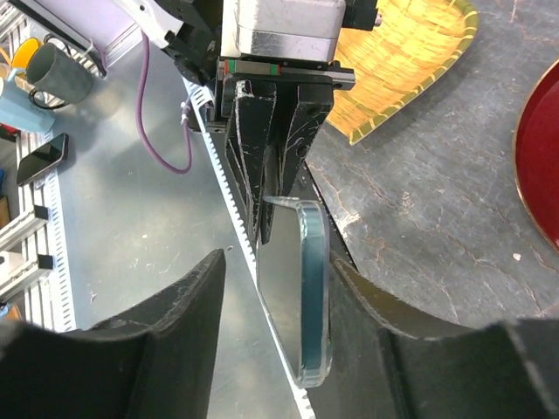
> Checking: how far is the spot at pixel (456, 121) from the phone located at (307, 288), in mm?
About 361mm, straight-line.
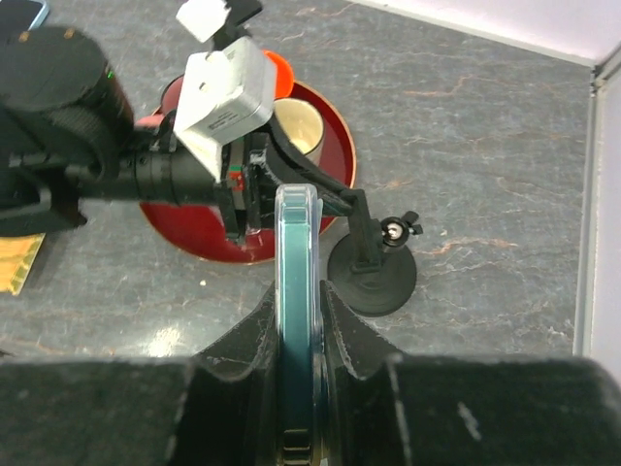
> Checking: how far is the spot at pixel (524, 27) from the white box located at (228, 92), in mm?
About 684mm, straight-line.
